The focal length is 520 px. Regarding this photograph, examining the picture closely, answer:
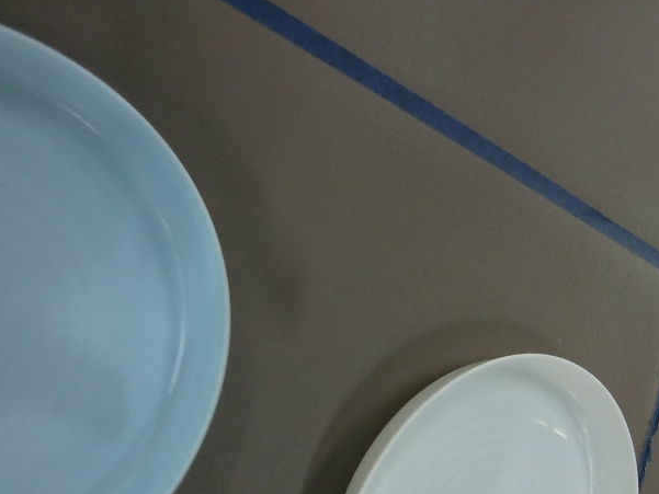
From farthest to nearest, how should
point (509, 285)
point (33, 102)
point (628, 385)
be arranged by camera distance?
point (628, 385)
point (509, 285)
point (33, 102)

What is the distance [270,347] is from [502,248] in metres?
0.122

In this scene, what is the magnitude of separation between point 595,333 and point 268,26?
0.226m

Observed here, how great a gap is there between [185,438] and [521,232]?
0.176m

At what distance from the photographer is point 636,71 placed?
291mm

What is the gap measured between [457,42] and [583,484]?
23.5cm

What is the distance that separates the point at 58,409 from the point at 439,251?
6.21 inches

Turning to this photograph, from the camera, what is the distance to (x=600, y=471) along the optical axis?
0.899 feet

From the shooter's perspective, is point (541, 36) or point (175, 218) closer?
point (175, 218)

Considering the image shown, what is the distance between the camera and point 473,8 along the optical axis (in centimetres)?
23.8

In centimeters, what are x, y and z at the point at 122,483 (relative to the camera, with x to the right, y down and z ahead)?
(-6.8, 7.7, 16.6)

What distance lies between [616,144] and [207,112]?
224mm

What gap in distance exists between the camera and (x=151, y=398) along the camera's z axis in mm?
172

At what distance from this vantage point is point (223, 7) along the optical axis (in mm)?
187

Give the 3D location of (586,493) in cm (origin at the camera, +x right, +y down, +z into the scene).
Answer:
(13.7, 13.2, 27.2)

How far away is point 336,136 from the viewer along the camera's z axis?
20.5 cm

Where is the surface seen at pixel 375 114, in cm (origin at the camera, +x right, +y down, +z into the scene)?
(1.9, -5.5, 21.4)

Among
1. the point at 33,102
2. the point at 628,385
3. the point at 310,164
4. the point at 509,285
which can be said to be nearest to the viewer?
the point at 33,102

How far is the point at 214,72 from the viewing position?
0.184 meters

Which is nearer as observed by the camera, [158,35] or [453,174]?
[158,35]

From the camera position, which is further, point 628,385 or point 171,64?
point 628,385

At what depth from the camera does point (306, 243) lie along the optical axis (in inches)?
7.94

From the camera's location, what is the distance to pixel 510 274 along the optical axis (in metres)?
0.246
